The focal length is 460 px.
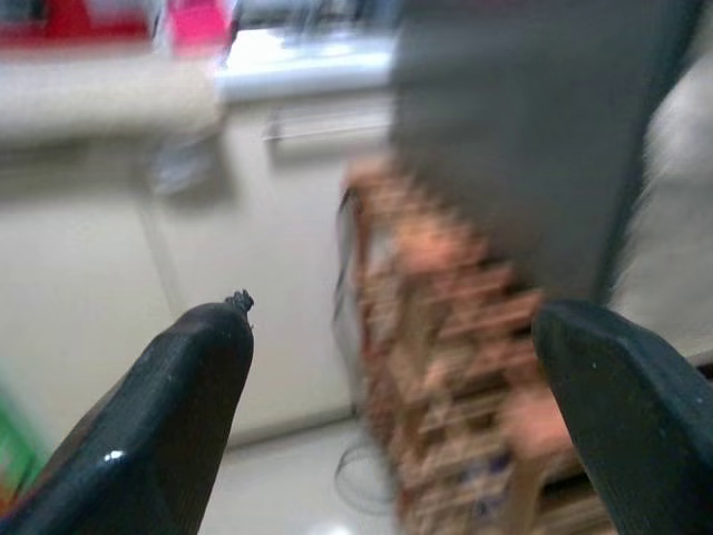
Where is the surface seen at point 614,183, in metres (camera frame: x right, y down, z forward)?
(0.143, -0.049, 0.252)

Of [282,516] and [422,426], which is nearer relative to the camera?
[422,426]

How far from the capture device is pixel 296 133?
0.61m

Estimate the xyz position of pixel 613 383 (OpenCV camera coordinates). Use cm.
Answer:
(4.1, 1.8, 7.3)

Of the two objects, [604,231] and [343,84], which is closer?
[604,231]

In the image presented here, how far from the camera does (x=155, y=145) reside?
0.56 m

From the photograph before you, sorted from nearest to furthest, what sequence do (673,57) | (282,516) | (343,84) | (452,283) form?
1. (673,57)
2. (452,283)
3. (343,84)
4. (282,516)

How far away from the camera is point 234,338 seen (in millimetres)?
88

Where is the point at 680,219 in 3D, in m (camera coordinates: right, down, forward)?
(0.158, -0.026, 0.222)

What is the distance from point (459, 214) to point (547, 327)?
1.294ft

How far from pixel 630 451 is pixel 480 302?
34.3 centimetres

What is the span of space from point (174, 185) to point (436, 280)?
1.233 feet

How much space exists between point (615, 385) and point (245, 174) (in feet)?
2.02

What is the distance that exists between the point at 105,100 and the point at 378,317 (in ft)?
1.63

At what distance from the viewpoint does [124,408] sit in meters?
0.06

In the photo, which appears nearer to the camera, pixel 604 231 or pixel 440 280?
pixel 604 231

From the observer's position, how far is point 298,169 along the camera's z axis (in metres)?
0.65

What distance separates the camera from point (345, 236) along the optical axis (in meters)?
0.72

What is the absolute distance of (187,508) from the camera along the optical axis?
0.07 m

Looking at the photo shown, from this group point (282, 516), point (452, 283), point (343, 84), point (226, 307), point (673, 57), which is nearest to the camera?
point (226, 307)

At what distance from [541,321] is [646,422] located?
34mm

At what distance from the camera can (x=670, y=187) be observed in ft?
0.70

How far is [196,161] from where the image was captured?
59.0 centimetres
